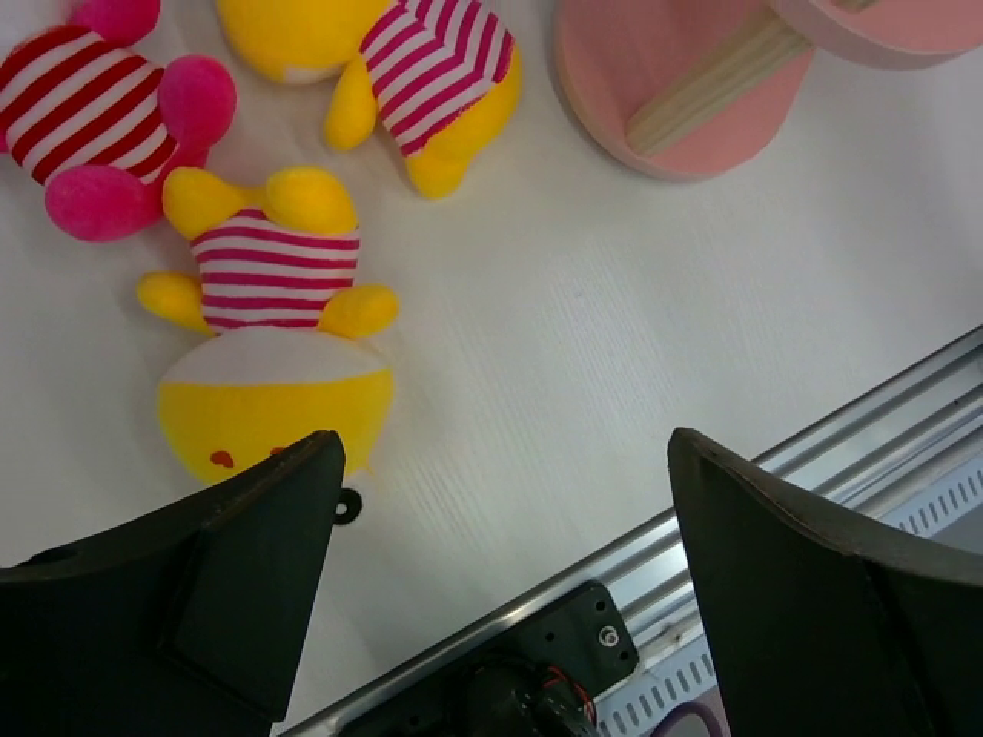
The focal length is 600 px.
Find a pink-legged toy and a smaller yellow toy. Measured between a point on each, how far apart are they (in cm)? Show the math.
Pink-legged toy: pixel (97, 122), depth ~ 28.8 cm
Smaller yellow toy: pixel (284, 372), depth ~ 29.1 cm
Difference in the image plane ~ 15.2 cm
Depth difference = 29.1 - 28.8 = 0.3 cm
Distance = sqrt(difference in the image plane**2 + depth difference**2) = sqrt(15.2**2 + 0.3**2) = 15.2 cm
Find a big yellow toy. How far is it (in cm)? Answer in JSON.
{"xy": [427, 68], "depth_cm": 31.1}
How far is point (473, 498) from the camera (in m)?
0.394
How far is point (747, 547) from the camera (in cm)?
10.0
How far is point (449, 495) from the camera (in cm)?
39.0
